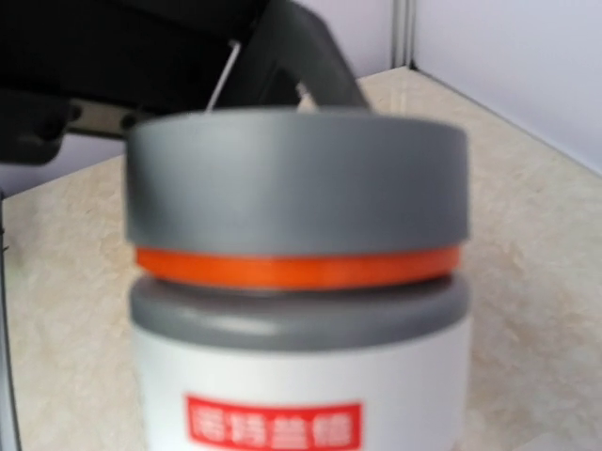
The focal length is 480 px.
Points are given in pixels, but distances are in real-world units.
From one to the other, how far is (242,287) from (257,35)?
11.3cm

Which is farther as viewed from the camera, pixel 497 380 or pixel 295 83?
pixel 497 380

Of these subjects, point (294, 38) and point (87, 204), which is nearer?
point (294, 38)

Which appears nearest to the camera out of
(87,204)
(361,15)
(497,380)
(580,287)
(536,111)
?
(497,380)

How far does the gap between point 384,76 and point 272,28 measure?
2.382 feet

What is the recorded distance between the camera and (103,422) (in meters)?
0.364

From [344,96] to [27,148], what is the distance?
82mm

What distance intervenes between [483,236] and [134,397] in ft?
1.255

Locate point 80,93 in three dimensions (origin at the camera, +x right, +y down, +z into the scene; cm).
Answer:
(-6.2, -3.8, 12.8)

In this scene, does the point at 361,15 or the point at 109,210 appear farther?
the point at 361,15

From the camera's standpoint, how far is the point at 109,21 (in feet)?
0.373

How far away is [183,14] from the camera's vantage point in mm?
123

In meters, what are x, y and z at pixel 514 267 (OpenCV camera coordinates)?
(0.220, 0.042, 0.460)

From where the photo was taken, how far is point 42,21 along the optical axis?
102mm

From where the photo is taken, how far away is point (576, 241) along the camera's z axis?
480 millimetres

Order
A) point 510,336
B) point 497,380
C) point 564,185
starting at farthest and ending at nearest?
point 564,185, point 510,336, point 497,380

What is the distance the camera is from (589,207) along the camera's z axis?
52.0 centimetres

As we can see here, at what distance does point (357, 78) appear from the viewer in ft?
2.903

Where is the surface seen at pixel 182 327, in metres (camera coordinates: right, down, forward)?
(-0.012, 0.011, 0.051)

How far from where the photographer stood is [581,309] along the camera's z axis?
412 mm

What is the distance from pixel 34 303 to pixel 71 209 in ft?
0.534

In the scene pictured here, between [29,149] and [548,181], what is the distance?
59.3 cm

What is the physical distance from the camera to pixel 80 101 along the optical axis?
0.420ft
